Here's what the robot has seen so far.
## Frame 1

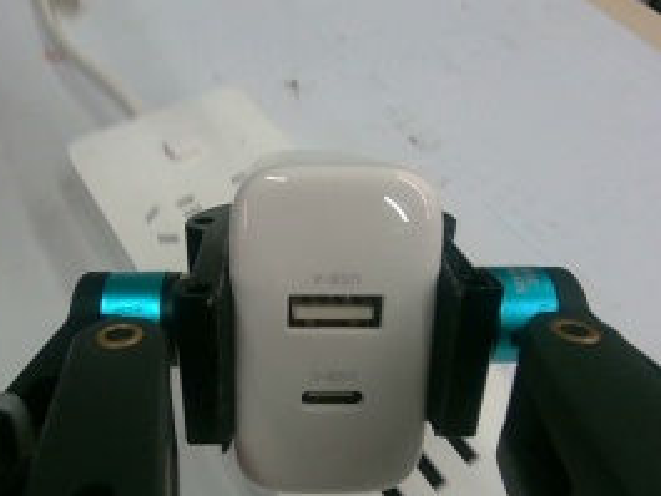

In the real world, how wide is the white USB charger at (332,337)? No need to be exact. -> 33 millimetres
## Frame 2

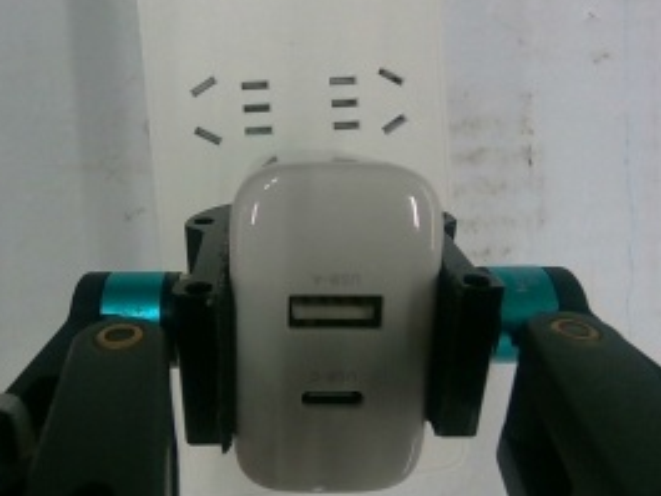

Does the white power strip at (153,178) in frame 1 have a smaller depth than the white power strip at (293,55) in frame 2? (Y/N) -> N
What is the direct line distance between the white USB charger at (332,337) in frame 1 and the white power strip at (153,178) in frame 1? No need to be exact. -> 153 millimetres
